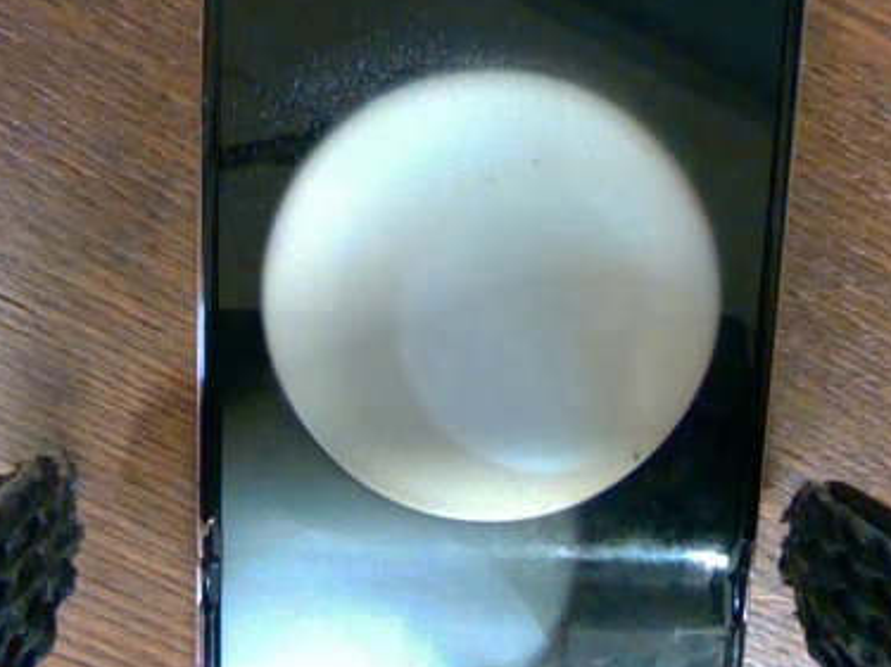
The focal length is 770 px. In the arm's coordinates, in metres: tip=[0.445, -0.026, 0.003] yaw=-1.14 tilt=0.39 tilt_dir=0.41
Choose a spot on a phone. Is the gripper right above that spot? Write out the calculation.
Phone: at (502, 67)
Going straight down, the gripper lands at: (441, 490)
Offset right in the image ≈ 0.007 m
Offset up in the image ≈ 0.056 m
Image right, in the arm's axes = (cos(yaw), sin(yaw)) = (cos(-1.14), sin(-1.14)) = (0.418, -0.909)
Image up, in the arm's axes = (-sin(yaw), cos(yaw)) = (0.909, 0.418)
Move = offset right · image right + offset up · image up = 0.007 · (0.418, -0.909) + 0.056 · (0.909, 0.418) = (0.054, 0.017) m
New position = tip + move = (0.445, -0.026) + (0.054, 0.017) = (0.499, -0.009) m
Distance to move = √(0.054² + 0.017²) = 0.057 m
Lined up (within 0.02 m)? 0.057 ≥ 0.02, so no
